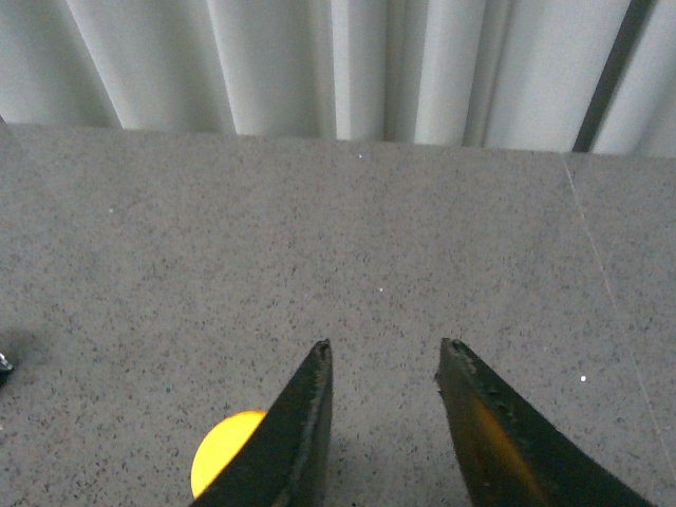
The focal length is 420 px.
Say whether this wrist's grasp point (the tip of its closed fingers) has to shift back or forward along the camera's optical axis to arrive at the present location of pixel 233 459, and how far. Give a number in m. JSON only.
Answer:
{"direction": "back", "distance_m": 0.037}

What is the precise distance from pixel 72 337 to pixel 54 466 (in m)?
0.09

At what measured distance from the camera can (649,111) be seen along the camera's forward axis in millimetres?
381

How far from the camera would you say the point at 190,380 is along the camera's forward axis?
0.834 ft

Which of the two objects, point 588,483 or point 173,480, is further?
point 173,480

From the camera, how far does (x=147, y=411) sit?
0.24m

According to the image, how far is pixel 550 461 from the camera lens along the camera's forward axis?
6.2 cm

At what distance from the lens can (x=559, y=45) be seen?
0.36m

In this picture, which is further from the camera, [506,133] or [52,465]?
[506,133]

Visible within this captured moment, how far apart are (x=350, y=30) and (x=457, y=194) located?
0.18m

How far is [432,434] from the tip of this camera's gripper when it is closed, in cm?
15.0

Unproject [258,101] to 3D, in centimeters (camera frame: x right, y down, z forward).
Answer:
(-8.4, -16.3, 43.7)

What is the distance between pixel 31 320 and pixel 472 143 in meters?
0.42

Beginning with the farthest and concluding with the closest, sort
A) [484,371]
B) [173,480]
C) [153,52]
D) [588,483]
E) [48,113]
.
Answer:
1. [48,113]
2. [153,52]
3. [173,480]
4. [484,371]
5. [588,483]

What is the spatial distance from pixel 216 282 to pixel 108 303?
0.253 feet

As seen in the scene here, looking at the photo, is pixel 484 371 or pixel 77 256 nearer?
pixel 484 371

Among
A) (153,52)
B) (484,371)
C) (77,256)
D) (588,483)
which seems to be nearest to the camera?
(588,483)

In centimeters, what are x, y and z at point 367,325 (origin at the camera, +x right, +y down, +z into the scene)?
(1.9, 4.4, 27.6)

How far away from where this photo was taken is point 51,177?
0.42 m

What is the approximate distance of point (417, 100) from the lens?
1.402 ft

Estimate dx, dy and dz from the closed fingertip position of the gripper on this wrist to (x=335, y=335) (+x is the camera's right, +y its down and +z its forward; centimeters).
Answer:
(-1.0, 2.7, 17.2)

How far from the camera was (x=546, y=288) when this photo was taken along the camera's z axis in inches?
11.45

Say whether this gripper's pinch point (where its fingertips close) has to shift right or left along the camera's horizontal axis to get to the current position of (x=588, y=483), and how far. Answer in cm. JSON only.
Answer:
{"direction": "right", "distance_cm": 2.7}

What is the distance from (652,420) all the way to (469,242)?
158mm

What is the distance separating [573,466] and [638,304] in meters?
0.27

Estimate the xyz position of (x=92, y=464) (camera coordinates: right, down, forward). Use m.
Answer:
(-0.131, 0.110, 0.222)

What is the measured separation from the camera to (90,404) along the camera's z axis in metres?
0.25
